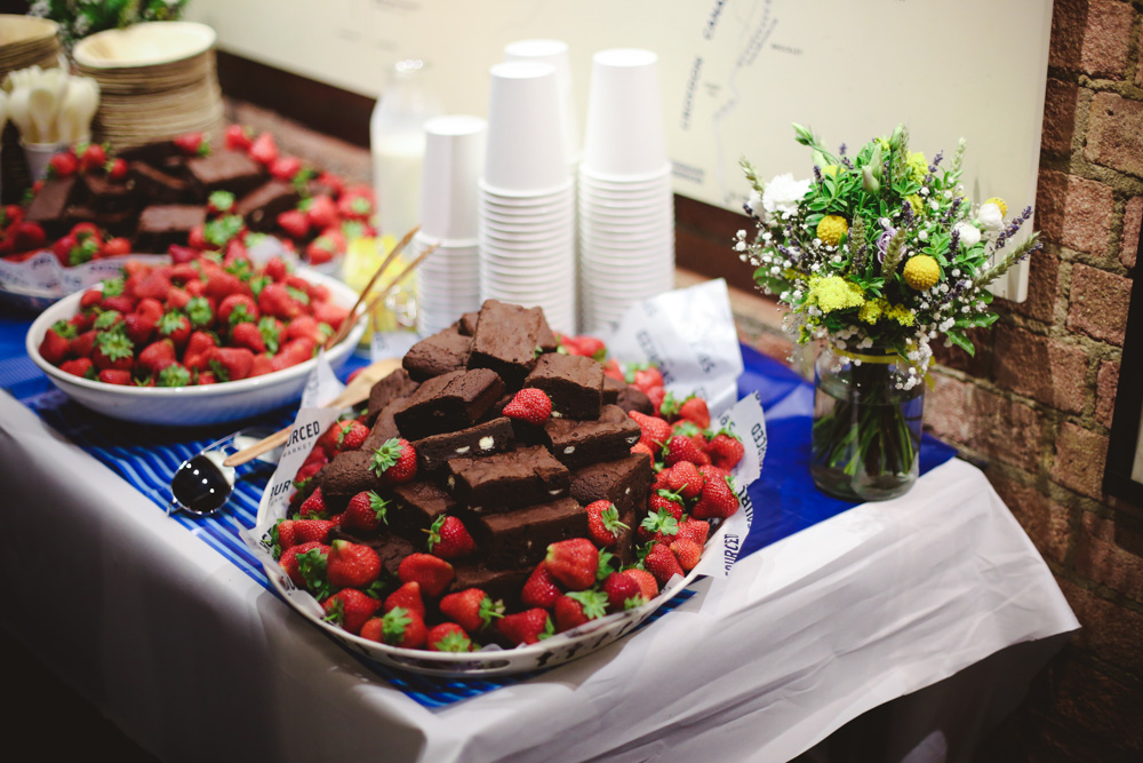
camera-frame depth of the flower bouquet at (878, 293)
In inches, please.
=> 40.7 inches
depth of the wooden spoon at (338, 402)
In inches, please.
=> 47.9 inches
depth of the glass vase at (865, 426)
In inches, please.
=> 44.1 inches
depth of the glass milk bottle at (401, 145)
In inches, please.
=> 60.2 inches
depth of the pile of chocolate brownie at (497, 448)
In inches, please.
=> 41.0 inches
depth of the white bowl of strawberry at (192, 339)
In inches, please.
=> 48.9 inches
